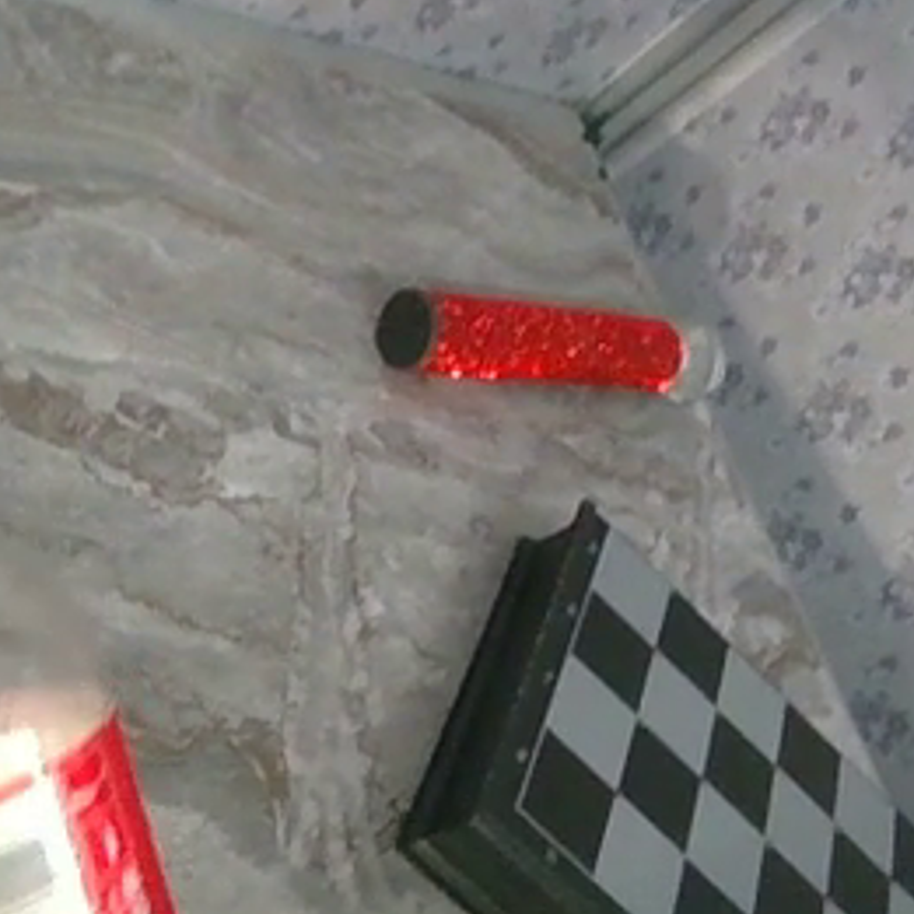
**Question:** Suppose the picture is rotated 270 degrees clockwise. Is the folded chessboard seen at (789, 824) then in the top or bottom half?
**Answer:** top

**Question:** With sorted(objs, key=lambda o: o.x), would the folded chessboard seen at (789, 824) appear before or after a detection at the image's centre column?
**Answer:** after

